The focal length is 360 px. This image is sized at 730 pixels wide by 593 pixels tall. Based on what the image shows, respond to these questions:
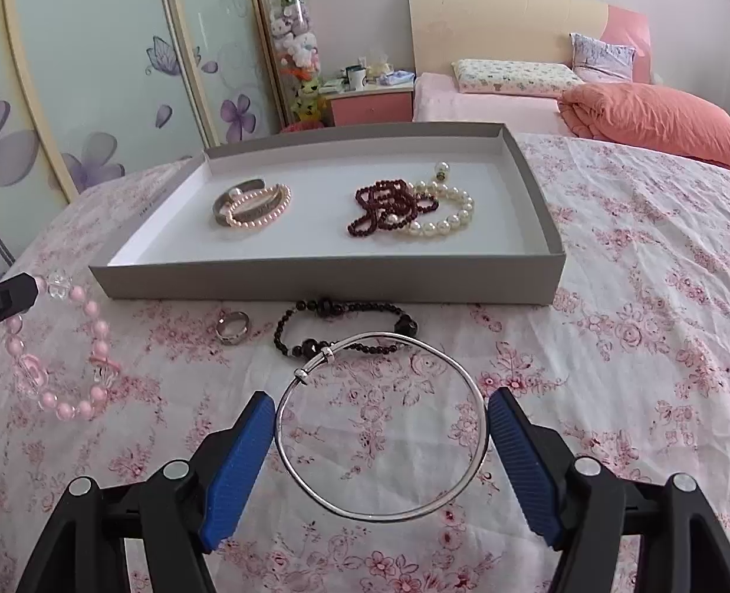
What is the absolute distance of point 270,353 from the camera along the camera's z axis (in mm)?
185

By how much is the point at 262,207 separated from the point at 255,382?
16.2 centimetres

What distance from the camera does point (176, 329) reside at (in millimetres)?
209

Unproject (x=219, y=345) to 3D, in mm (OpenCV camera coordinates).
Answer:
(-83, 28, 195)

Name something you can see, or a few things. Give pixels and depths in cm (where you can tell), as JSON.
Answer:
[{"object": "black bead bracelet", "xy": [345, 326]}, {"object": "orange pillow", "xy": [661, 117], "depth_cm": 72.3}, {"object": "thin silver bangle", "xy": [384, 429]}, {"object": "bedspread", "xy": [678, 332], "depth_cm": 14.7}, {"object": "dark red bead string", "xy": [390, 208]}, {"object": "pink bead bracelet", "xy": [66, 358]}]

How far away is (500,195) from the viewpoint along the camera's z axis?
0.259 m

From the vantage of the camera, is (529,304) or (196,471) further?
(529,304)

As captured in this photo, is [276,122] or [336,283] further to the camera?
[276,122]

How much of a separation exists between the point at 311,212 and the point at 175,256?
11.9 cm

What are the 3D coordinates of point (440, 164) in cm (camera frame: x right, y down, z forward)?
(6.2, -11.0, 28.4)

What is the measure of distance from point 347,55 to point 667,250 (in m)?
2.167

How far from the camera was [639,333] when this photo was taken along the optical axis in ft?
0.508

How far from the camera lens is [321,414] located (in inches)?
6.14

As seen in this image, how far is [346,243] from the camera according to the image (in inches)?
9.51

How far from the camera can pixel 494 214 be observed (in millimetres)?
243

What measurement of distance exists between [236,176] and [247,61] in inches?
70.88

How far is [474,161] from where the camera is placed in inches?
12.02

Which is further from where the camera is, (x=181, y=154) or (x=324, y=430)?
(x=181, y=154)
